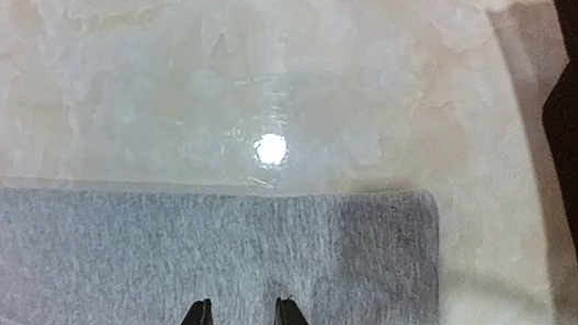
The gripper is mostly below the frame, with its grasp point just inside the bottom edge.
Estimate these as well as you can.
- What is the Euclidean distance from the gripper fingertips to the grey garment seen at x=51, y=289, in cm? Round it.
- The grey garment seen at x=51, y=289 is 15 cm away.
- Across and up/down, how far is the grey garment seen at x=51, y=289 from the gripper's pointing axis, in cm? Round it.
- It's 11 cm to the left and 8 cm down in the gripper's frame.
